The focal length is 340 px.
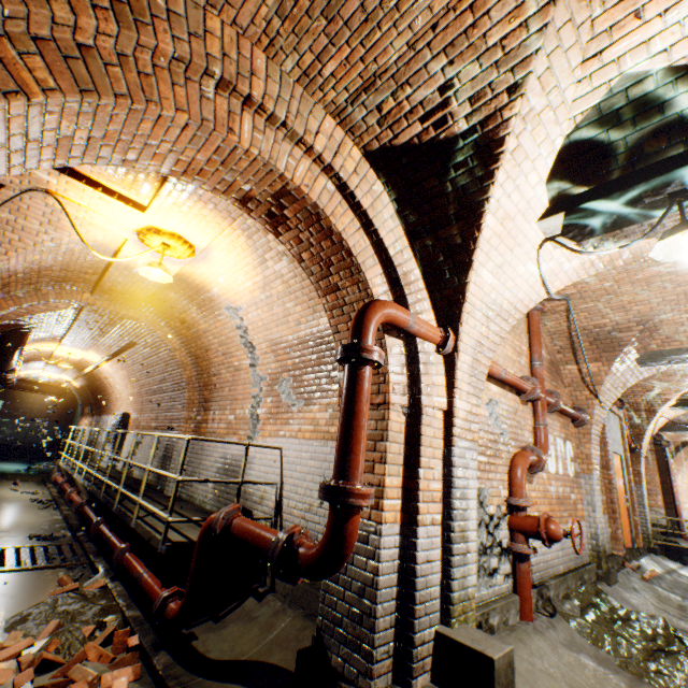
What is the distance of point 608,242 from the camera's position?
3834 millimetres

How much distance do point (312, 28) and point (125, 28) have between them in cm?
122

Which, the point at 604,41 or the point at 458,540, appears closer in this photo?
the point at 604,41

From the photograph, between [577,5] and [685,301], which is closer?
[577,5]

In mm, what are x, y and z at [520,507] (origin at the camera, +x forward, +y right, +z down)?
(4188, 2153, 1996)

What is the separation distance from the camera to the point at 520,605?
390 centimetres

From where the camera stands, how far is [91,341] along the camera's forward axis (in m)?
10.6

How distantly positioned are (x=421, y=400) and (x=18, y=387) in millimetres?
20019

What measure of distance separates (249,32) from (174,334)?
6.77 metres

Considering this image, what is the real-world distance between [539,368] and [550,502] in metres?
2.08

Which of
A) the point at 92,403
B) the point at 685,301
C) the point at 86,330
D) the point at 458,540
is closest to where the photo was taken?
the point at 458,540

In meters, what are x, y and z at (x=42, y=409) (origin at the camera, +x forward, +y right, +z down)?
(23.97, -21.01, 4.53)

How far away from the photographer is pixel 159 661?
3.31 m

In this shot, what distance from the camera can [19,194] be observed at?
410cm

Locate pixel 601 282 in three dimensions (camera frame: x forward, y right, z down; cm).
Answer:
(498, 373, -89)

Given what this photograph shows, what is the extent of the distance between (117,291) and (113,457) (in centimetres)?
336

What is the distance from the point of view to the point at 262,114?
8.30 ft

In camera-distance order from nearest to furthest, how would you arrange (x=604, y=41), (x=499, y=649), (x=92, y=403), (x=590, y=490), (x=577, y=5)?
(x=577, y=5) < (x=604, y=41) < (x=499, y=649) < (x=590, y=490) < (x=92, y=403)

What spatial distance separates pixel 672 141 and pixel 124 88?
12.3ft

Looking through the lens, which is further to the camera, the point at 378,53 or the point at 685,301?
the point at 685,301

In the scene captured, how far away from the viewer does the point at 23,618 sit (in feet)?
12.7

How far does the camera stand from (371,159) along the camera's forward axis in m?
3.22

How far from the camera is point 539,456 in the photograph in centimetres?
466
